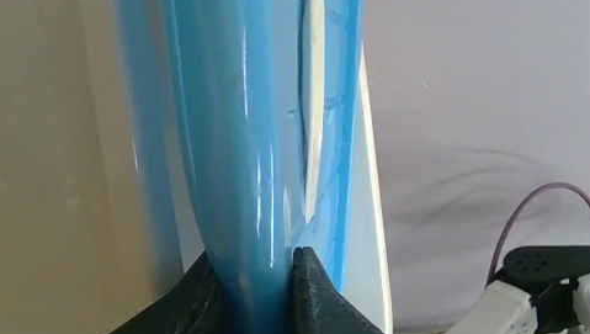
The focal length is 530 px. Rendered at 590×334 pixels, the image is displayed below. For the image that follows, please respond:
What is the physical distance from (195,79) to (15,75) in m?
0.205

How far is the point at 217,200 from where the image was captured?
0.104m

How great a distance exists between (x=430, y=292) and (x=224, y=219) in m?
0.802

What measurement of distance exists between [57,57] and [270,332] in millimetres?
219

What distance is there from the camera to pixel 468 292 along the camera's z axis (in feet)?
2.706

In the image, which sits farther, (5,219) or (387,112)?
(387,112)

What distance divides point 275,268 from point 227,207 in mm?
16

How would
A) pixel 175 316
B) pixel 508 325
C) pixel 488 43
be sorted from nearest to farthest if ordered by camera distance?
pixel 175 316 → pixel 508 325 → pixel 488 43

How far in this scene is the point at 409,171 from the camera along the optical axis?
0.724 metres

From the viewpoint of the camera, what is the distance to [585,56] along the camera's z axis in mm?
569

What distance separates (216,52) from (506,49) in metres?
0.558

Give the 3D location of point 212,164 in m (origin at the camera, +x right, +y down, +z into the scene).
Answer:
(-0.016, 0.000, 0.103)

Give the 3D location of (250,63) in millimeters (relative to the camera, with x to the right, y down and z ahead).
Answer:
(-9, -20, 102)

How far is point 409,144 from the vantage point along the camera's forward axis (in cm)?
69.8

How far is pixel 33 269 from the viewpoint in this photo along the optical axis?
27.2cm

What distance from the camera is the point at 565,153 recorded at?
64.4 cm

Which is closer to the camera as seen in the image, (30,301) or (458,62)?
(30,301)

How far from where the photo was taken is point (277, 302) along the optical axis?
0.108 metres

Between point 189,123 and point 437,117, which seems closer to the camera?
point 189,123

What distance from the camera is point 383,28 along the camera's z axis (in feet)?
2.003

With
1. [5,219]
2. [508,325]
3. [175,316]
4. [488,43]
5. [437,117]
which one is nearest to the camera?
[175,316]

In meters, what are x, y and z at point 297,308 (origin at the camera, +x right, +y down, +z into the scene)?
(0.000, 0.027, 0.099)
